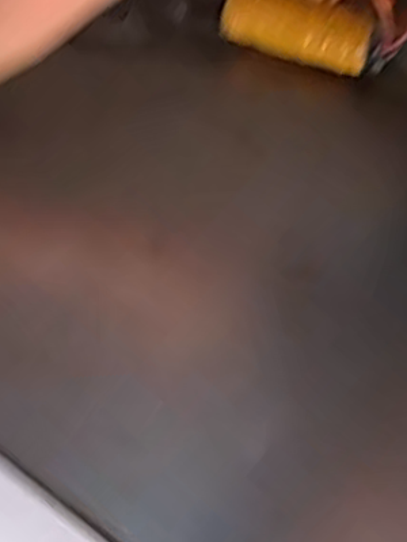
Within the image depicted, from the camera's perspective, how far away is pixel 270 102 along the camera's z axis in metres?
0.536

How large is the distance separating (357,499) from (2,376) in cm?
22.7

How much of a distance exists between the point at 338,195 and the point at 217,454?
0.187 meters

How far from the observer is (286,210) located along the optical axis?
54.5cm

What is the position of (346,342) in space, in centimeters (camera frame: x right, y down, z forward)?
(9.4, 4.7, 53.4)

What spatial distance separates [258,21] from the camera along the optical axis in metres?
0.496

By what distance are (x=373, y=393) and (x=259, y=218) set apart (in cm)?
13.6

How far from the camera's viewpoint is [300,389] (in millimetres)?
530

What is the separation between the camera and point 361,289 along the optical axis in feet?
1.771

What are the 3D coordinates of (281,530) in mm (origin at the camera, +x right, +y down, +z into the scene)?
(48, 156, 499)

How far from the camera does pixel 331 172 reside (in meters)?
0.545

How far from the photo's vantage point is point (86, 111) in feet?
1.703

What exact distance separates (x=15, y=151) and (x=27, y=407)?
15.6cm

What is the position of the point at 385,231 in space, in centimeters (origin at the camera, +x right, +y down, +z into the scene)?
(12.3, -2.7, 54.3)

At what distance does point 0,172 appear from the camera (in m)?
0.506

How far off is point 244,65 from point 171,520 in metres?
0.291

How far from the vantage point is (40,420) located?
506mm

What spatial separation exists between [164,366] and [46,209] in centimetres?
12.4
